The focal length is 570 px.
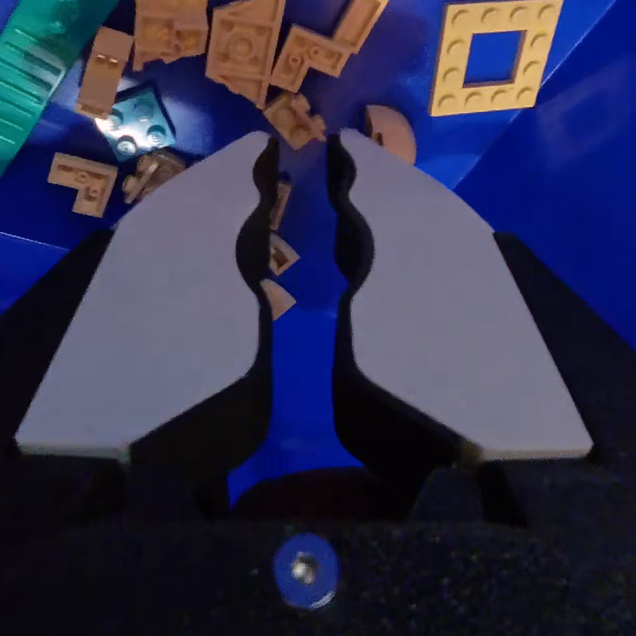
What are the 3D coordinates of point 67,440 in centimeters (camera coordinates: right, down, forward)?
(-2.8, 1.2, 6.8)

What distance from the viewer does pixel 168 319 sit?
80mm

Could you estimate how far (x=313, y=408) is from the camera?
7.44 inches

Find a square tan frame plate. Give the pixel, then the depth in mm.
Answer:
(495, 55), 145 mm

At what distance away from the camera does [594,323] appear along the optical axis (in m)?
0.083

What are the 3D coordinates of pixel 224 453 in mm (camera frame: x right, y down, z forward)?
(-12, 16, 78)

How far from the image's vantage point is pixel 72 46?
0.114 meters

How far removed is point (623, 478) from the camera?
0.068m

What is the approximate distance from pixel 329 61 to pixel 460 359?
0.089m

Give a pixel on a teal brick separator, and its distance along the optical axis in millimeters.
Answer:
(39,45), 113 millimeters

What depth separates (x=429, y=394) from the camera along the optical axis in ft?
0.242

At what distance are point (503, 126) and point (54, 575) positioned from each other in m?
0.157

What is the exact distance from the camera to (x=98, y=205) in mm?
151

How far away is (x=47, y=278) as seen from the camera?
8.5 cm
